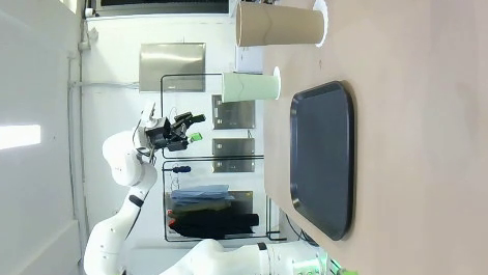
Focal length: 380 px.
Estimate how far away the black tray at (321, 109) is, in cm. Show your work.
Actual size ≈ 26.4 cm
Edges: (322, 85), (322, 230)
Size in pixels = 230 - 85 = 145 px
Distance from the camera = focal length · actual size / size in pixels = 380 · 26.4 / 145 = 69.2 cm
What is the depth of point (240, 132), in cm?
443.7
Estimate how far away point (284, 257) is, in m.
1.103
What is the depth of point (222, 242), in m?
4.392
